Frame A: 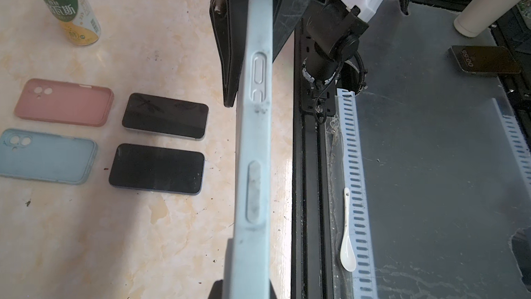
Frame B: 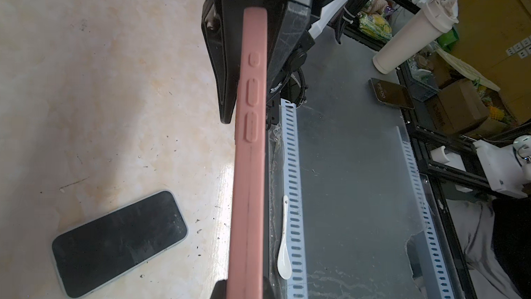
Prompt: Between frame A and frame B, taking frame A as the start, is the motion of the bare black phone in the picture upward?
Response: no

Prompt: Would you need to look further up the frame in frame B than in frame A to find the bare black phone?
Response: no

